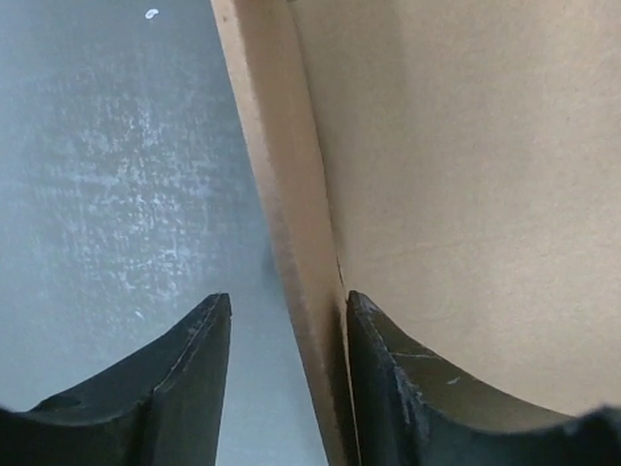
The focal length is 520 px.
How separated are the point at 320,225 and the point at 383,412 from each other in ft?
0.21

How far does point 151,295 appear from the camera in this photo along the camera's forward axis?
176mm

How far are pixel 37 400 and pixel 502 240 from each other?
179 mm

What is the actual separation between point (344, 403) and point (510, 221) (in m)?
0.07

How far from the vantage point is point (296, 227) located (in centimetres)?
10.9

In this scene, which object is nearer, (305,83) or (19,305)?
(305,83)

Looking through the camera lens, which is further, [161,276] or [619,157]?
[161,276]

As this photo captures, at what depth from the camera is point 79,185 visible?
167 millimetres

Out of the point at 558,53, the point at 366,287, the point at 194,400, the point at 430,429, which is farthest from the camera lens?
the point at 366,287

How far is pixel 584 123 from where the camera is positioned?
0.14 metres

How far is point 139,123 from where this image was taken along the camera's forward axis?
16.0 centimetres

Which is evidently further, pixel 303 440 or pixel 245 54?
pixel 303 440

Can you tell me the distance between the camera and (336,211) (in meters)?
0.16

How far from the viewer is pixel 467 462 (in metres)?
0.05

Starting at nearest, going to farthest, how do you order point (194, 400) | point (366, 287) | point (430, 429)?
point (430, 429) < point (194, 400) < point (366, 287)

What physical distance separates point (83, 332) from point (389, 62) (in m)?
0.14

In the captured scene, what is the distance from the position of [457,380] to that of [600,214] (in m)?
0.09

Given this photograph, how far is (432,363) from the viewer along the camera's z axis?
0.310ft

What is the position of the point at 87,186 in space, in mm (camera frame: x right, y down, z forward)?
(-74, -15, 167)

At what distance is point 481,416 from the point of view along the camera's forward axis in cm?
6.7

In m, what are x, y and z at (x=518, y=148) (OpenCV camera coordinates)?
(0.059, -0.024, 0.149)

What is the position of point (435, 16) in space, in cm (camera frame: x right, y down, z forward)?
(3.4, -5.9, 14.3)

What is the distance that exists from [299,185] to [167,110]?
0.06m
